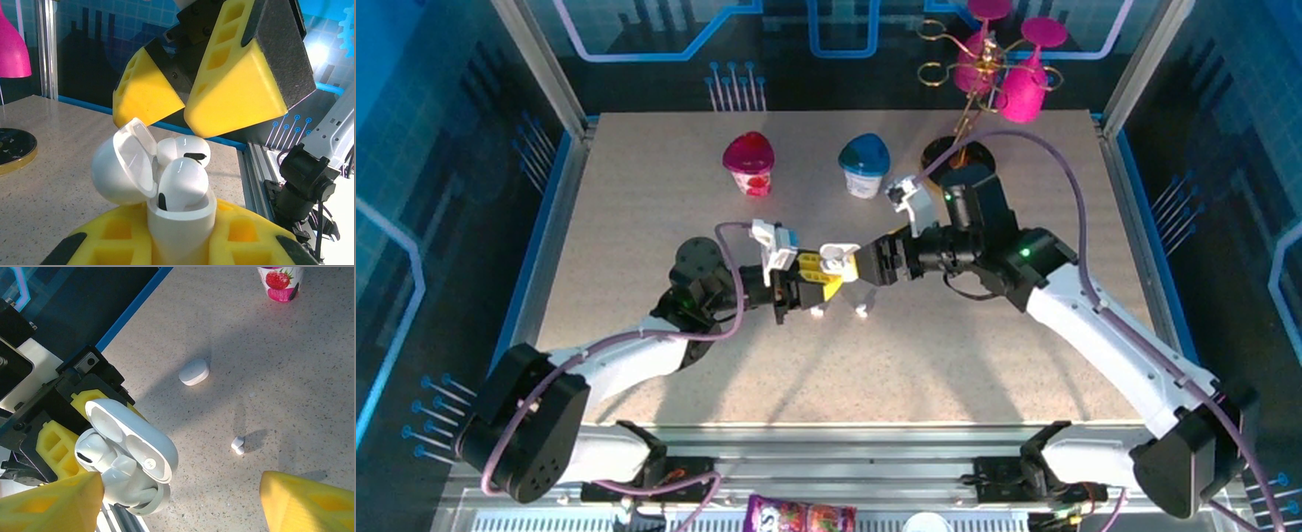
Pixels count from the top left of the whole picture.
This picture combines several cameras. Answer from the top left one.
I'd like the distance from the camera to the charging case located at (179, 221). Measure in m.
around 0.056 meters
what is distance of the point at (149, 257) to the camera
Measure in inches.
around 2.1 inches
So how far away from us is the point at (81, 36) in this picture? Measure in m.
around 0.692 meters
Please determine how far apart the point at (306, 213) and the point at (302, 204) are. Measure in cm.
around 2.7 centimeters
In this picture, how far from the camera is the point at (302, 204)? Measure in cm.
around 40.2 centimeters
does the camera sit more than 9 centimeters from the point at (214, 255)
no
